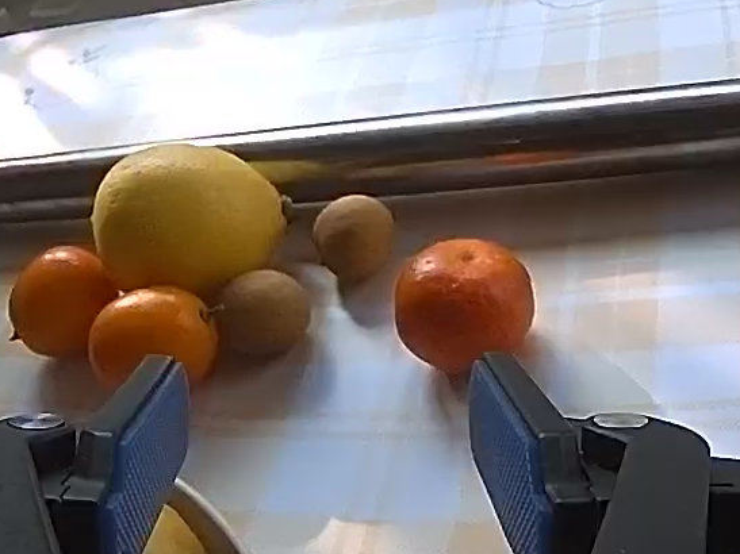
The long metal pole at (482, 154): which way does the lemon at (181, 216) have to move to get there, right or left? Right.
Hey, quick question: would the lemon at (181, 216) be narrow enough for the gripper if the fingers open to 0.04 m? No.
